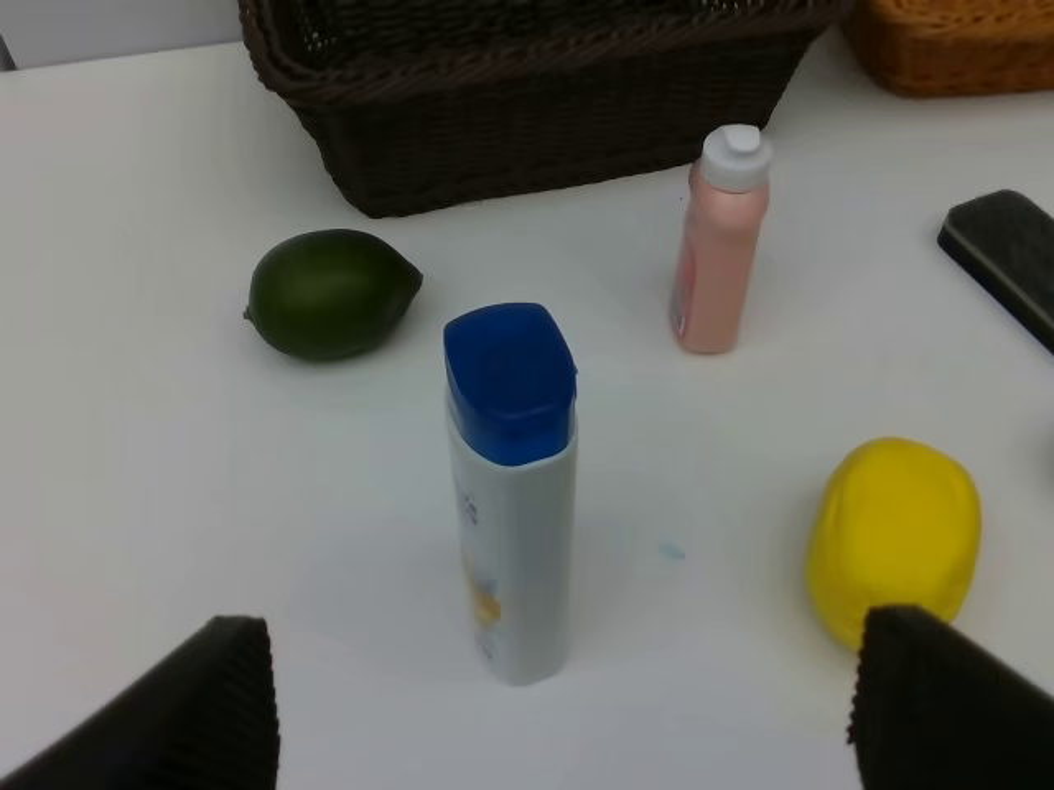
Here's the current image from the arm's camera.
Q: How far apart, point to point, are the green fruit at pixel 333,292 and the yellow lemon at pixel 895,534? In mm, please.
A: 255
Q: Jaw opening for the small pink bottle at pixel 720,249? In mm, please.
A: 32
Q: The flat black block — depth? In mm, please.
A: 510
